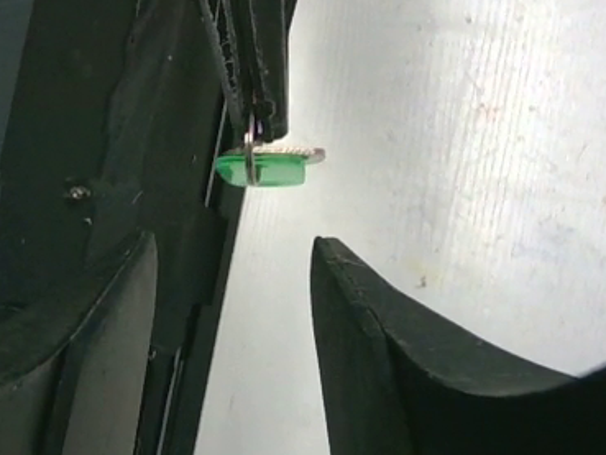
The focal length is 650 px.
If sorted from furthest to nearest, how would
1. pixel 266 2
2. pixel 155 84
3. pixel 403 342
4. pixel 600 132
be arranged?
1. pixel 155 84
2. pixel 600 132
3. pixel 266 2
4. pixel 403 342

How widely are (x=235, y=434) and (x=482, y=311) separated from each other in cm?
15.2

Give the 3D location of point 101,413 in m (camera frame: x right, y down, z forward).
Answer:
(-0.028, 0.026, 0.090)

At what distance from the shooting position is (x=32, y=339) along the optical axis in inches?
3.35

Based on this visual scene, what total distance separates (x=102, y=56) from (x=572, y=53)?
271 millimetres

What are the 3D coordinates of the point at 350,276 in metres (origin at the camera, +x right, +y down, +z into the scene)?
(0.008, 0.009, 0.118)

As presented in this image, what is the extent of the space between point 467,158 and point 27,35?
0.279m

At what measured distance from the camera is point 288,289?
37.1 cm

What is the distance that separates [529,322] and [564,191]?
72mm

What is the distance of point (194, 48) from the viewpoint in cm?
37.8

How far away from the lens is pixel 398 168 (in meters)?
0.366

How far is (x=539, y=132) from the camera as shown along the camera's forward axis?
1.180 feet

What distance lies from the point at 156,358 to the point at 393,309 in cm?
30.2

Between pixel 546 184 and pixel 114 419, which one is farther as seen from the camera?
pixel 546 184

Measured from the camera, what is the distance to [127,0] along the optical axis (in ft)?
1.252

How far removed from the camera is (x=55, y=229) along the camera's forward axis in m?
0.384

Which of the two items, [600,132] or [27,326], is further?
[600,132]

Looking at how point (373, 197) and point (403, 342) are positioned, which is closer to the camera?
point (403, 342)

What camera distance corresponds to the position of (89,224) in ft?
1.254

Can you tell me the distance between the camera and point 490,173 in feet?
1.187

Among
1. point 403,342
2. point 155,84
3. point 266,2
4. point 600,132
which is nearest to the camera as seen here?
point 403,342

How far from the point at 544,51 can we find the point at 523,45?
0.012m

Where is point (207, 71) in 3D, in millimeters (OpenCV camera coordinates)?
(-57, -93, 378)
